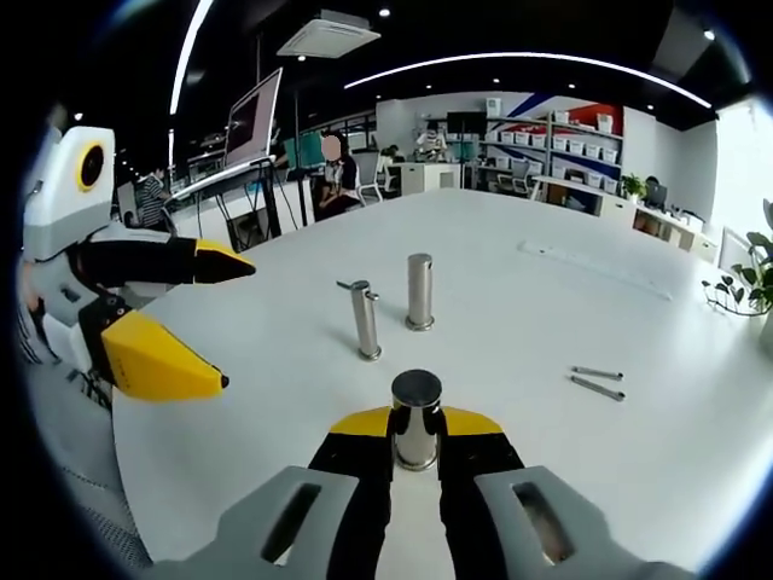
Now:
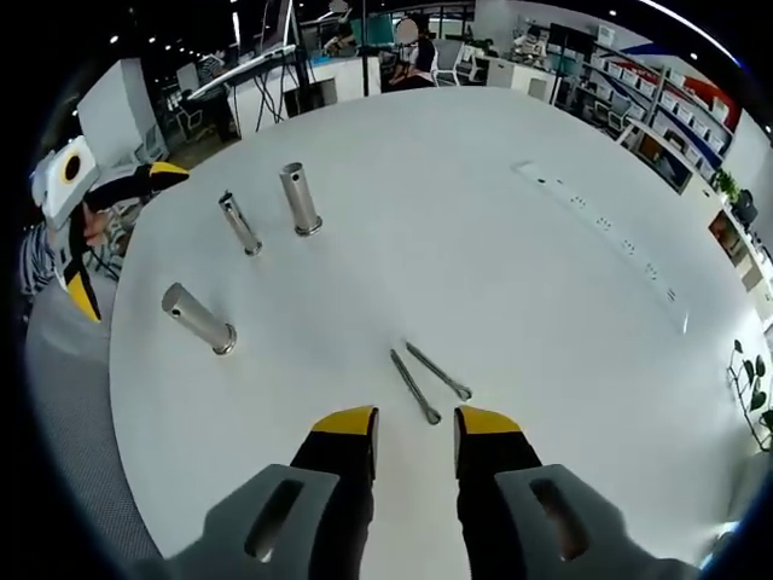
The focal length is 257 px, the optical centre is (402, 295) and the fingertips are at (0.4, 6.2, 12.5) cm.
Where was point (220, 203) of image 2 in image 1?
[354, 291]
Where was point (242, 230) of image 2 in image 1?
[369, 329]
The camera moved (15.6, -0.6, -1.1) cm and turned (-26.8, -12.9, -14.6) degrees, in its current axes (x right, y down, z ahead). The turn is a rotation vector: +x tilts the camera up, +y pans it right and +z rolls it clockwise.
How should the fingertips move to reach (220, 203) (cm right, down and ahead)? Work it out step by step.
Same point in image 1: (354, 291)
Lens distortion: too large to triangulate
Estimated depth ≈ 15.2 cm
Right of the camera ≈ -14.0 cm
Down from the camera ≈ -7.1 cm
Offset = (right, down, depth) − fingertips = (-14.0, -7.1, 15.2) − (0.4, 6.2, 12.5) = (-14.4, -13.3, 2.7) cm
Between the fingers? no
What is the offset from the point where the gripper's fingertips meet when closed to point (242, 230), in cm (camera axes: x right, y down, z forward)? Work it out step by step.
Same point in image 1: (369, 329)
Lens distortion: too large to triangulate
Estimated depth ≈ 17.9 cm
Right of the camera ≈ -13.4 cm
Down from the camera ≈ -5.5 cm
Offset = (right, down, depth) − fingertips = (-13.4, -5.5, 17.9) − (0.4, 6.2, 12.5) = (-13.8, -11.7, 5.4) cm
Between the fingers? no
